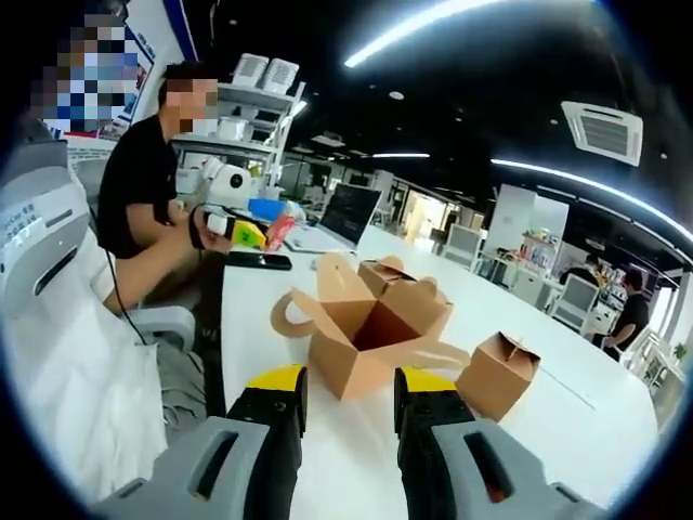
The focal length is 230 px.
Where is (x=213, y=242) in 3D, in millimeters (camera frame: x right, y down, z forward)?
(-218, -31, 317)

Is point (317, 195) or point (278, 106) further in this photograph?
point (317, 195)

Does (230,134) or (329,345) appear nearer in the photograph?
(329,345)

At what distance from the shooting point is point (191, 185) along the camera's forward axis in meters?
1.66

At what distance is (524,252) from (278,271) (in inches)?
155.40

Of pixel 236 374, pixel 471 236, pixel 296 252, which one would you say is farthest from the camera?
pixel 471 236

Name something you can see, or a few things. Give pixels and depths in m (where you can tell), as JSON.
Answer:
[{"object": "small closed box", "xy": [498, 374], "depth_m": 0.219}, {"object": "black shirt", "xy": [141, 184]}, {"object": "phone", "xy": [258, 260], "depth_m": 0.540}, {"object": "laptop", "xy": [349, 212], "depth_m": 0.919}]

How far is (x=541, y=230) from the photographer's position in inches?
110.20

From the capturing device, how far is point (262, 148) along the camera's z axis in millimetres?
1855

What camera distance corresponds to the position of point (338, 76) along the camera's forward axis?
96.40 inches

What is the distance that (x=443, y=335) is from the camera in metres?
0.43

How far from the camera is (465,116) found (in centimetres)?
252.5

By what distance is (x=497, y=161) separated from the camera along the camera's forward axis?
133.91 inches

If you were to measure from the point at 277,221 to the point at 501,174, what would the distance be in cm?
549.5

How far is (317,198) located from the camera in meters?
5.78

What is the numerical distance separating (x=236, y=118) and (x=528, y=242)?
14.513 feet

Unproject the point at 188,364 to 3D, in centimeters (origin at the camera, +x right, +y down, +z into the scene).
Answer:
(-26.5, 17.0, 27.7)

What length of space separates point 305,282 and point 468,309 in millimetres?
465
